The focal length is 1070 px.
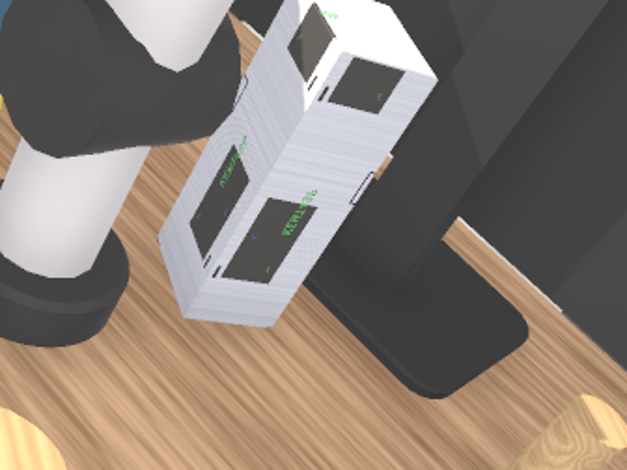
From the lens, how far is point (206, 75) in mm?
514

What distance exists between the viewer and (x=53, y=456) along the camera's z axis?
34.8cm

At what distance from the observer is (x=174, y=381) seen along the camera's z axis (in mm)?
601

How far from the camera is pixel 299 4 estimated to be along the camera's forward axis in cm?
58.5

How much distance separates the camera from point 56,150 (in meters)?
0.495

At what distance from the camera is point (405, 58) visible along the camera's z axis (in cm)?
57.8

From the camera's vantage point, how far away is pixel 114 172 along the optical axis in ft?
1.734

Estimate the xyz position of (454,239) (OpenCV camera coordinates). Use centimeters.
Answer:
(11.6, 0.4, 89.0)

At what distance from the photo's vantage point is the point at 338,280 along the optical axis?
0.742 metres

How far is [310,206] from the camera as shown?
61.4cm
